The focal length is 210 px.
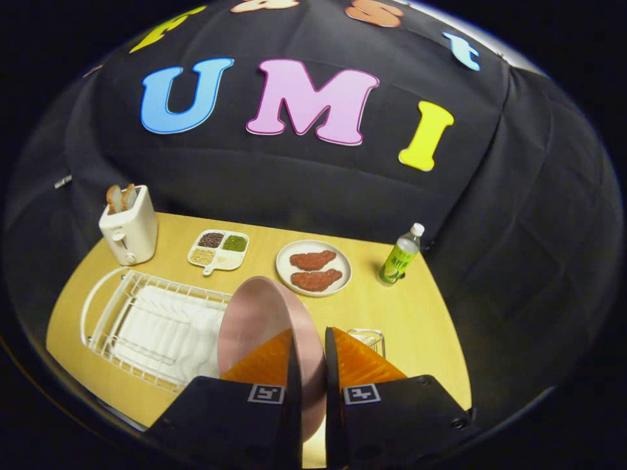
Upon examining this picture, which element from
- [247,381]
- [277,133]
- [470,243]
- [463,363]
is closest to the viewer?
[247,381]

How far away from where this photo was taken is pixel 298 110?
51.5cm

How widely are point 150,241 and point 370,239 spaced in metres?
0.77

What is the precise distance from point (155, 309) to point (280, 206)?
0.52 m

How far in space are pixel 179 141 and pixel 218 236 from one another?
1.254 ft

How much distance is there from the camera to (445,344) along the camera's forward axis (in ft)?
1.25

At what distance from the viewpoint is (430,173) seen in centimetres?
68.0

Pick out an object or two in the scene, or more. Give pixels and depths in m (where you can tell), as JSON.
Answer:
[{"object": "little tray", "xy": [219, 250], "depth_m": 0.514}, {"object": "green bottle", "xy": [400, 258], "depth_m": 0.474}, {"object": "toaster", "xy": [128, 225]}, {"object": "white dish rack", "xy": [155, 326], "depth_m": 0.300}, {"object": "wooden table", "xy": [417, 313], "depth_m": 0.462}, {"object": "wire basket", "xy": [369, 339]}]

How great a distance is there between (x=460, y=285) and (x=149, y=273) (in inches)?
44.96

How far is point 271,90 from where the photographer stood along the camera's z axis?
464mm

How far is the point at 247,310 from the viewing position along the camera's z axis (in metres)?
0.22

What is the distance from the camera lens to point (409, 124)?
1.823 feet

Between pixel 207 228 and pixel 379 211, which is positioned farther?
pixel 379 211

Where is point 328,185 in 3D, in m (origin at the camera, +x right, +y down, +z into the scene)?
(0.047, -0.187, 0.678)

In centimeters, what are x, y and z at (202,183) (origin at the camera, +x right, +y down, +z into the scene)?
(-36.6, -19.8, 62.4)

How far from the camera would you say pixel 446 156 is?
0.64m

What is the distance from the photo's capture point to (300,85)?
18.15 inches

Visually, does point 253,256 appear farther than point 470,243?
No
